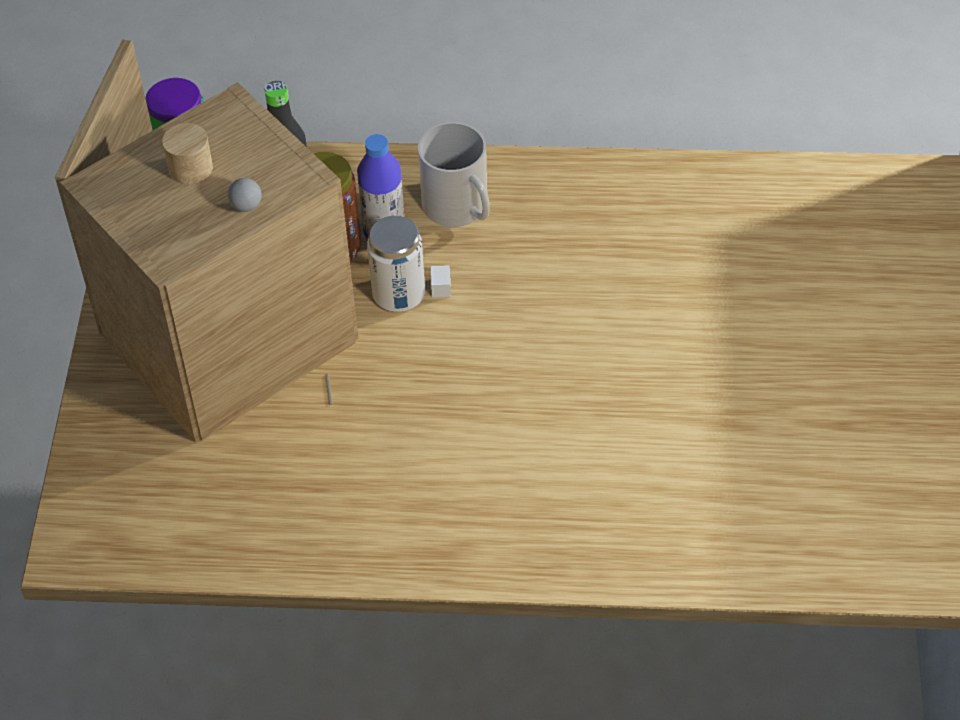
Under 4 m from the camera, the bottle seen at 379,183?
Yes
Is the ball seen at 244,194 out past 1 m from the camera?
Yes
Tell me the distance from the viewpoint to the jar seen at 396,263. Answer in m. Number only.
2.55
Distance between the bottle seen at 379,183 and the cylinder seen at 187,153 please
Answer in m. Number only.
0.35
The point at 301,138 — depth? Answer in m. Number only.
2.63
